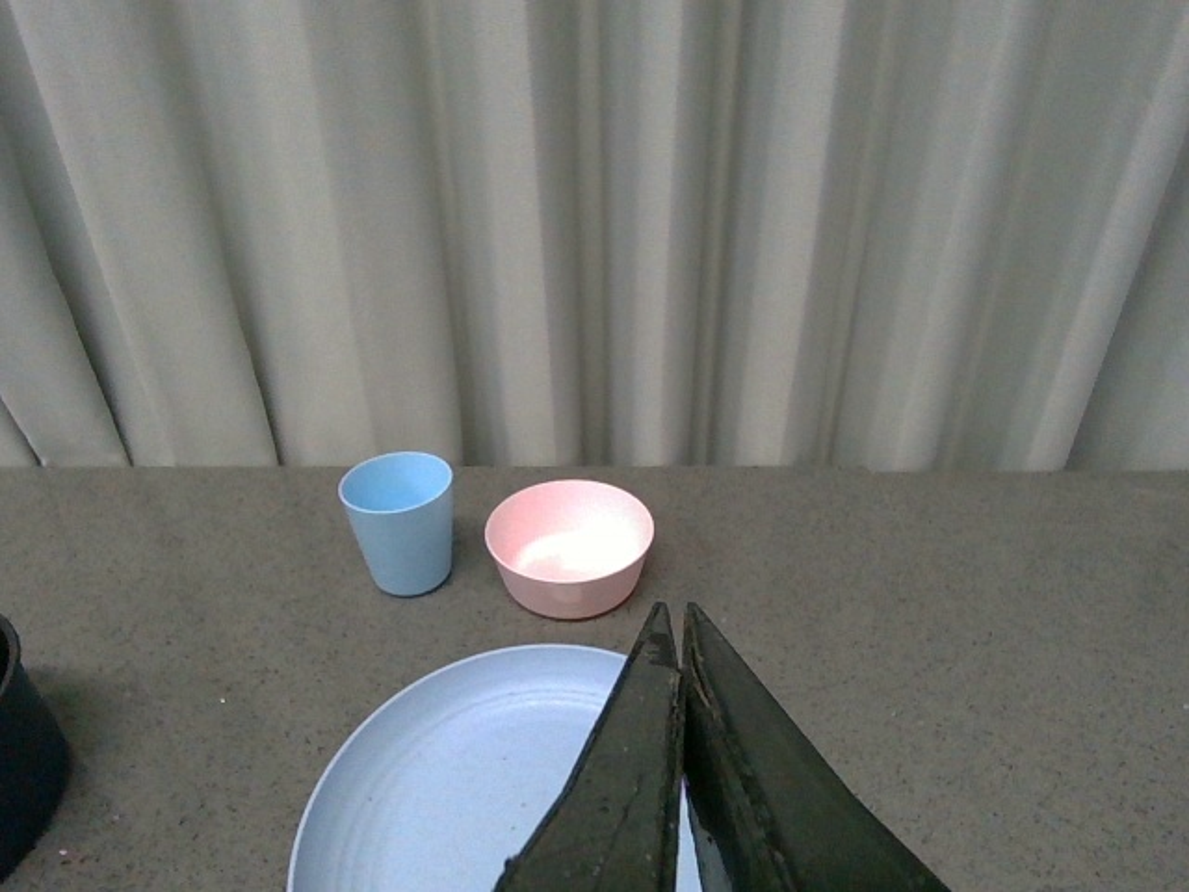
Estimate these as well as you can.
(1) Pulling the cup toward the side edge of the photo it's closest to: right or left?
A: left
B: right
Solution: A
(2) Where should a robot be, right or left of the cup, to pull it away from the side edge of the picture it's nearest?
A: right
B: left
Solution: A
